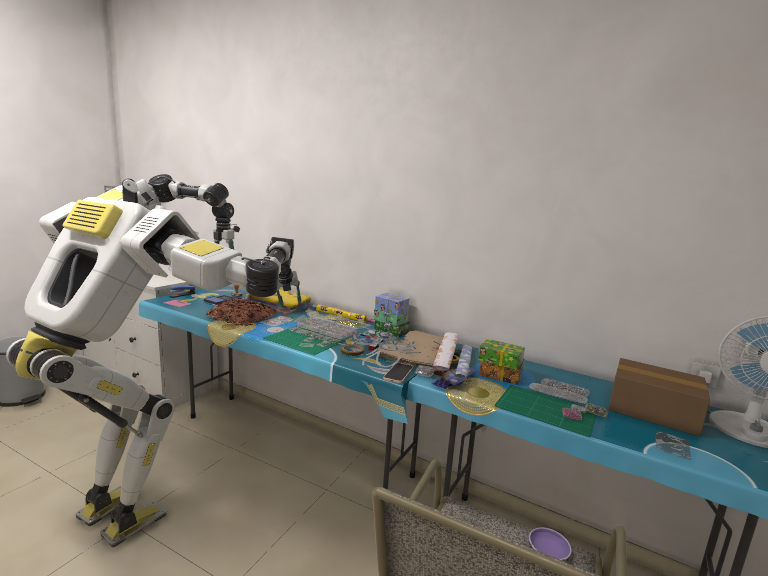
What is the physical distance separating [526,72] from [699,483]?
1.49 meters

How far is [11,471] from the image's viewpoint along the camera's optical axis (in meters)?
2.07

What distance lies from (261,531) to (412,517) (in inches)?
48.65

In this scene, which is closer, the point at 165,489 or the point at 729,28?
the point at 729,28

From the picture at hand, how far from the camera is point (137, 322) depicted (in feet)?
8.61

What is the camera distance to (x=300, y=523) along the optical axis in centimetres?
186.9

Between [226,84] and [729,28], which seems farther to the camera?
[226,84]

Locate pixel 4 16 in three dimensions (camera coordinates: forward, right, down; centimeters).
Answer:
(247.7, -218.8, -156.5)

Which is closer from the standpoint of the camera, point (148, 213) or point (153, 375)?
point (148, 213)

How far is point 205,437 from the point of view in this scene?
7.973 ft

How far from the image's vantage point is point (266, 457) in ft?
7.52

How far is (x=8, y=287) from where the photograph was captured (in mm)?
2712

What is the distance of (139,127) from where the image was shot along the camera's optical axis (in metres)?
2.96

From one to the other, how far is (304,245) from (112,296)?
3.523ft

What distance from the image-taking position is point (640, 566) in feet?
5.78

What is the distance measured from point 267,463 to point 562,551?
1.50 meters

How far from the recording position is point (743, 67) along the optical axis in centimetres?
135.5

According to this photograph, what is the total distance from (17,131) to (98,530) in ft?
7.80

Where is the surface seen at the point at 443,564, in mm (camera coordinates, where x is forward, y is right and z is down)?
(889, 123, 572)

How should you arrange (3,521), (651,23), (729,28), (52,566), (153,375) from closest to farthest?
1. (729,28)
2. (651,23)
3. (52,566)
4. (3,521)
5. (153,375)

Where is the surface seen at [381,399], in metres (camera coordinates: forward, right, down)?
(1.593, -0.009, 0.413)

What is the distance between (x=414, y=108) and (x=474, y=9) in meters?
0.44

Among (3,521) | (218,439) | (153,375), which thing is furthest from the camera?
(153,375)
